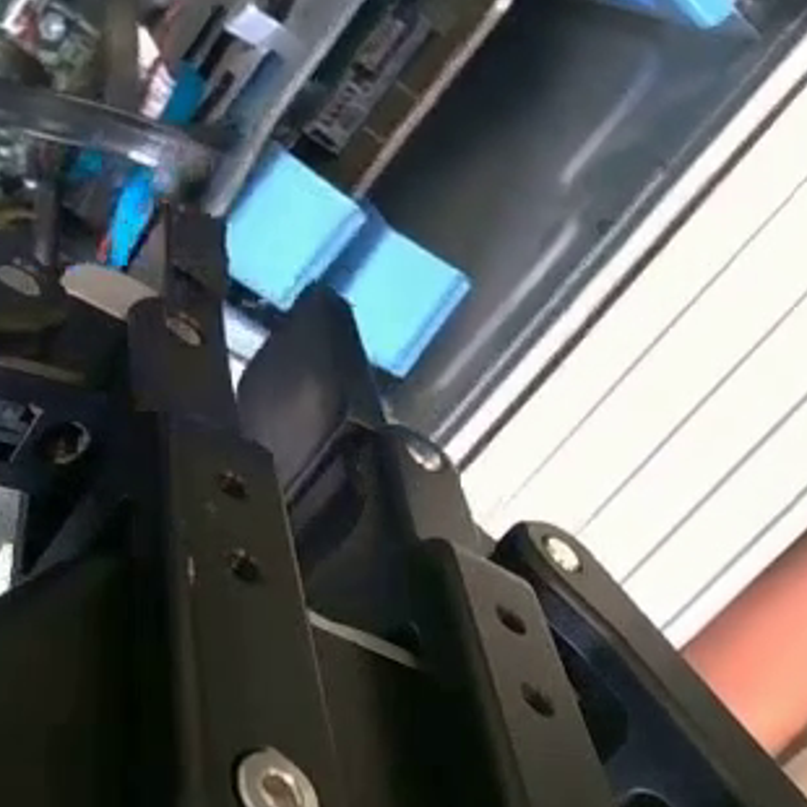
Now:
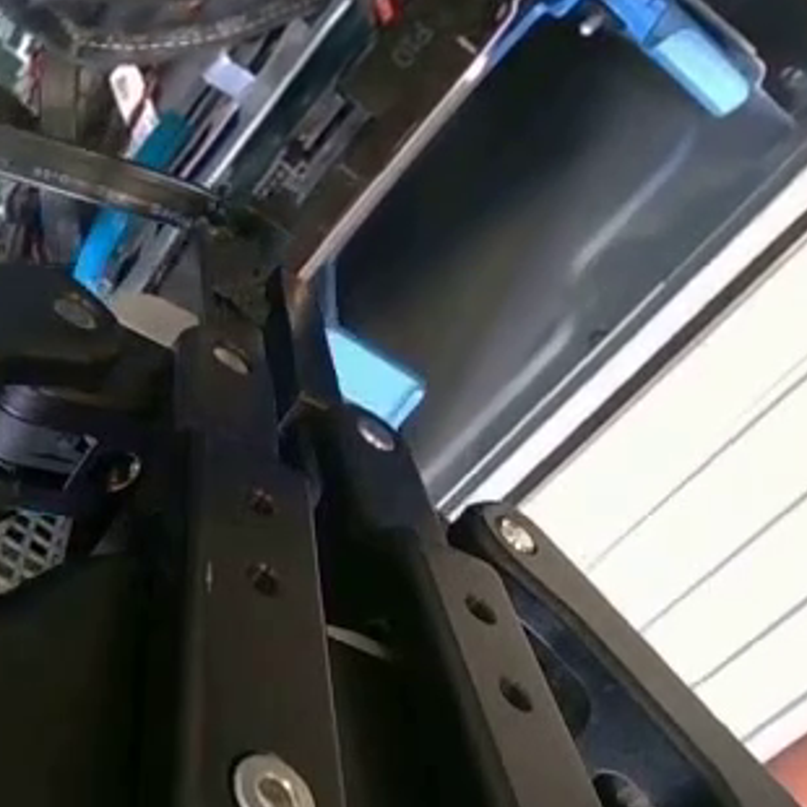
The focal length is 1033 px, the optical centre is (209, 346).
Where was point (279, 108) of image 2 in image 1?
[343, 36]
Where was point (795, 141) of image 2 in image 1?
[761, 50]
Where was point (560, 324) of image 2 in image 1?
[565, 222]
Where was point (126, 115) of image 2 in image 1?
[144, 71]
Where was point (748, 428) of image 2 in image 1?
[650, 349]
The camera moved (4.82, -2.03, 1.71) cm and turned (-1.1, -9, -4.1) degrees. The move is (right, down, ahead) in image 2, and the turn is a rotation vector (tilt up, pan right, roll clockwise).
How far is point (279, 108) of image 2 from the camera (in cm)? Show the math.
Match in image 1: (343, 36)
Lens distortion: small
Corrected for the turn = (343, 36) rotated by (1.1, 9, 4.1) degrees = (538, 20)
Shift in x = 538 − 279 = 259 px
Pixels from centre = 538 − 209 = 329 px
Depth = (focal length × move right − pixels from centre × move ahead) ÷ shift = (1033 × 4.82 − 329 × 1.71) ÷ 259 = (4979.06 − 562.59) ÷ 259 = 4416.47 ÷ 259 = 17.1 cm
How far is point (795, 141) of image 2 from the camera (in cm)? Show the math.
Match in image 1: (761, 50)
Lens distortion: small
Corrected for the turn = (761, 50) rotated by (1.1, 9, 4.1) degrees = (1019, 46)
Shift in x = 1019 − 795 = 224 px
Pixels from centre = 1019 − 209 = 810 px
Depth = (focal length × move right − pixels from centre × move ahead) ÷ shift = (1033 × 4.82 − 810 × 1.71) ÷ 224 = (4979.06 − 1385.1) ÷ 224 = 3593.96 ÷ 224 = 16.0 cm
